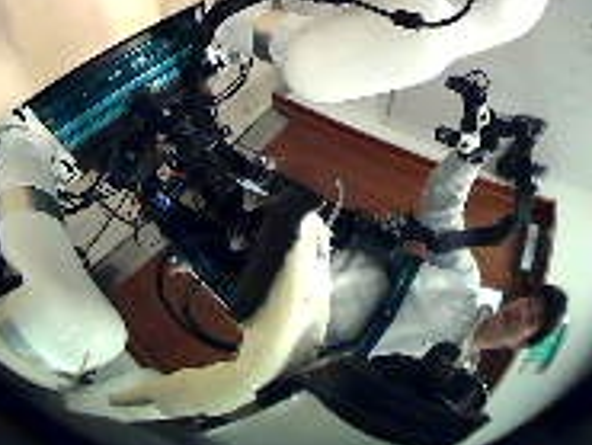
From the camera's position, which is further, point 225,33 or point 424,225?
point 424,225

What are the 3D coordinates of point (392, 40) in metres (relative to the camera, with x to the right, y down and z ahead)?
(0.099, -0.159, 0.180)

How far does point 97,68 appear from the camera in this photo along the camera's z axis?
26.5 cm

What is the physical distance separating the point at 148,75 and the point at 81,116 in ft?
0.461

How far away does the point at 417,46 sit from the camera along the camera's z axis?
0.180 m

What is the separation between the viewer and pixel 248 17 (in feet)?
0.967

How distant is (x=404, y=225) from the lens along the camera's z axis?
649mm

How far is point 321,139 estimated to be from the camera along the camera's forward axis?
1.654m

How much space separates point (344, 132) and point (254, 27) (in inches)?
55.48

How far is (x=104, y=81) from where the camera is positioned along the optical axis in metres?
0.289

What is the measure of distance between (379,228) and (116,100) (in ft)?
2.153

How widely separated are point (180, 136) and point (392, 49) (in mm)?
308

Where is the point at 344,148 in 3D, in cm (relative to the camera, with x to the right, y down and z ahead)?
(32.2, -46.6, 162.0)

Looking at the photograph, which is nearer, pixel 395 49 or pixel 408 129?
pixel 395 49

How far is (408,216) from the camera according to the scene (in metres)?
0.651

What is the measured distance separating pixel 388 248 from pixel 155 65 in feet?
2.265

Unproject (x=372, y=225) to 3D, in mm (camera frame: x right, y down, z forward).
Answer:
(197, 20, 692)

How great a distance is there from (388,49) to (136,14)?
334 mm

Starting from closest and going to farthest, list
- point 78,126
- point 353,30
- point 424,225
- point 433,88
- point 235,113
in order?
1. point 353,30
2. point 78,126
3. point 424,225
4. point 433,88
5. point 235,113

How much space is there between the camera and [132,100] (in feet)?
1.159

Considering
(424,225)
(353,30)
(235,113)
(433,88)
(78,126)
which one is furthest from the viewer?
(235,113)

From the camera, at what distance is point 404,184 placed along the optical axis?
1498 millimetres

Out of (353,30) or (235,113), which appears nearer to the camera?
(353,30)
